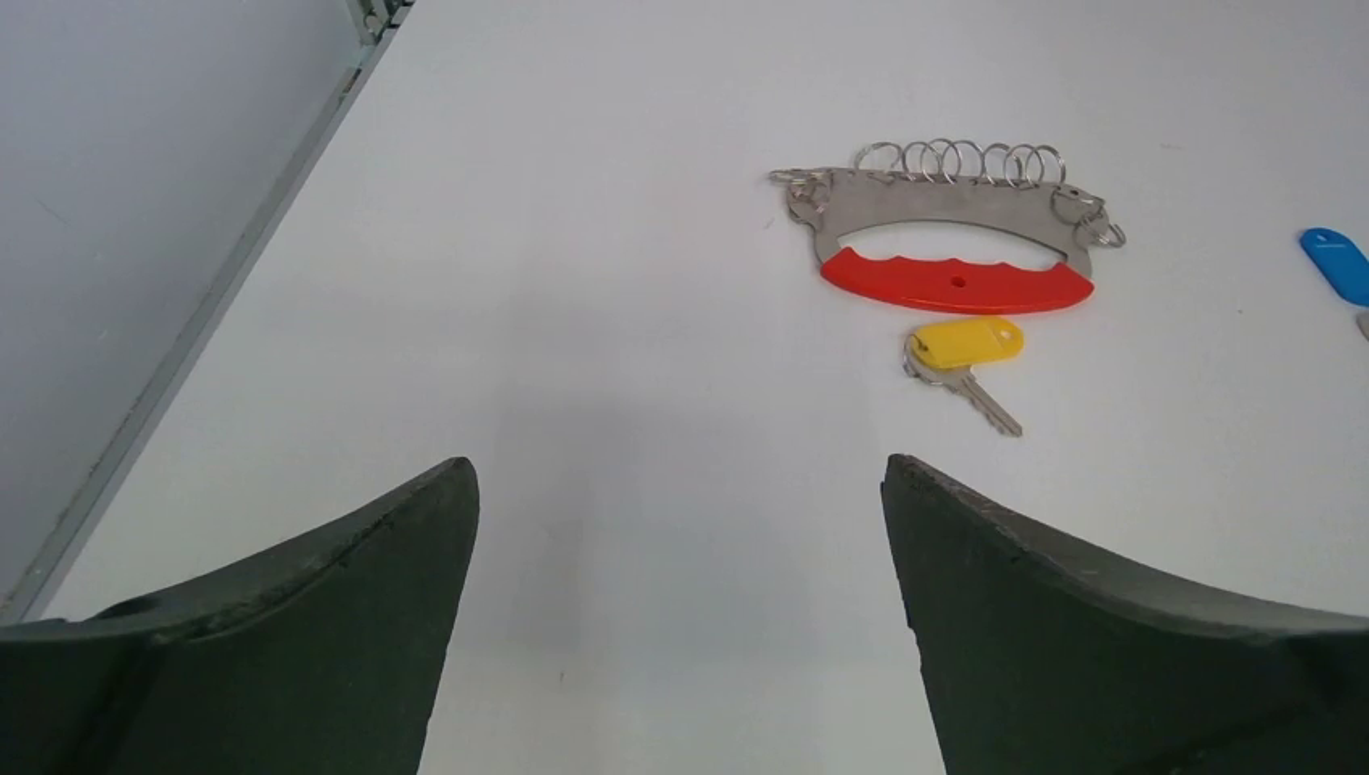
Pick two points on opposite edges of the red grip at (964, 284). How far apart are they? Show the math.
True size: about 11.6 cm
Edges: (821, 274), (1089, 294)
Size in the image = sqrt((1089 - 821)^2 + (294 - 274)^2) = 269 px
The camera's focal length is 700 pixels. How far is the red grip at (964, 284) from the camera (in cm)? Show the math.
Depth = focal length * true size / size in the image = 700 * 11.6 / 269 = 30.2 cm
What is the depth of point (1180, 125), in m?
0.37
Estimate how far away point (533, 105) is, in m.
0.39
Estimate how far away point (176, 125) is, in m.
0.34
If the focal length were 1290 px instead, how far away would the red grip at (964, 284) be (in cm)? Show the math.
Depth = focal length * true size / size in the image = 1290 * 11.6 / 269 = 55.6 cm
